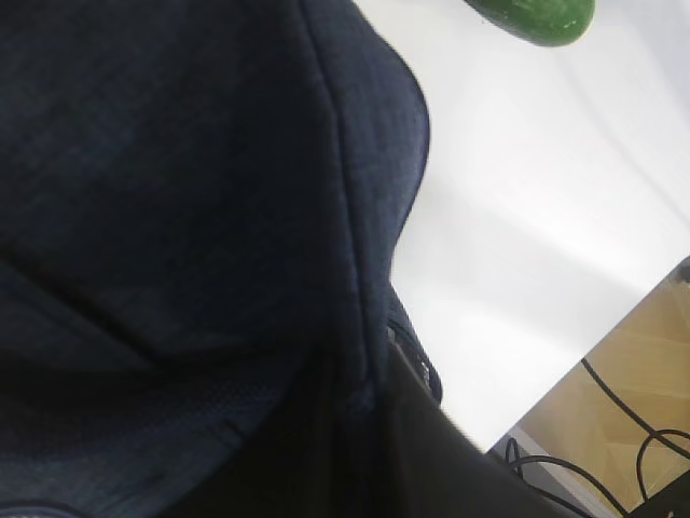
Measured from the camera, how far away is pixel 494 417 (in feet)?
1.12

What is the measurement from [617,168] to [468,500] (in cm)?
37.2

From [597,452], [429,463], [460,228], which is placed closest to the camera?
[429,463]

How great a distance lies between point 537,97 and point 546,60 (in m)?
0.03

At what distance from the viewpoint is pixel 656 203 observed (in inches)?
15.54

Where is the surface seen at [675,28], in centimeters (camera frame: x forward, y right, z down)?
(39.9, 24.7, -15.9)

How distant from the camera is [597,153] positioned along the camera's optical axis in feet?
1.23

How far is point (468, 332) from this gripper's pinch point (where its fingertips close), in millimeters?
229

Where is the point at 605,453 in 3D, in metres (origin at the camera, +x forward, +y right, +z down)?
(1.465, 0.712, 0.581)

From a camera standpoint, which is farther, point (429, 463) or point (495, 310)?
point (495, 310)

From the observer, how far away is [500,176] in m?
0.34

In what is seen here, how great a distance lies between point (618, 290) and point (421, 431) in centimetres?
35.0

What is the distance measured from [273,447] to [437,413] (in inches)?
1.10

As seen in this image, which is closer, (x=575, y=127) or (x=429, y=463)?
(x=429, y=463)

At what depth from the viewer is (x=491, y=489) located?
67 millimetres

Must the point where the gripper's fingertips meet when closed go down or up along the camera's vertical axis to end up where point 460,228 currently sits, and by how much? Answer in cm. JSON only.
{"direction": "up", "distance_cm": 4.4}

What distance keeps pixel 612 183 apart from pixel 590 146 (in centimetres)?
3.3

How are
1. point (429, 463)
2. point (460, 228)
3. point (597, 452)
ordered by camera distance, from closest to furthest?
point (429, 463) → point (460, 228) → point (597, 452)

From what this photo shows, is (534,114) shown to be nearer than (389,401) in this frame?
No

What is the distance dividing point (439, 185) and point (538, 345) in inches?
5.07

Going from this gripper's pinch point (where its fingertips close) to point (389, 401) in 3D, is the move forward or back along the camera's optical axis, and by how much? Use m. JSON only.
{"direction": "back", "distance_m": 0.026}

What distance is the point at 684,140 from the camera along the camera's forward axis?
0.41 metres

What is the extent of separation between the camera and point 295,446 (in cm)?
7.7

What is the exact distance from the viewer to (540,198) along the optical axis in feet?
1.17

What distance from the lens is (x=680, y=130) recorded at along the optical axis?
0.40 m

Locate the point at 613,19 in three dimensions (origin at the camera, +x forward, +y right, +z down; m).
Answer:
(0.376, 0.189, -0.155)

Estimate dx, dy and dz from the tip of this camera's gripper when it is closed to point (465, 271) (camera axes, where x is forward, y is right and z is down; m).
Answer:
(0.214, 0.073, -0.016)
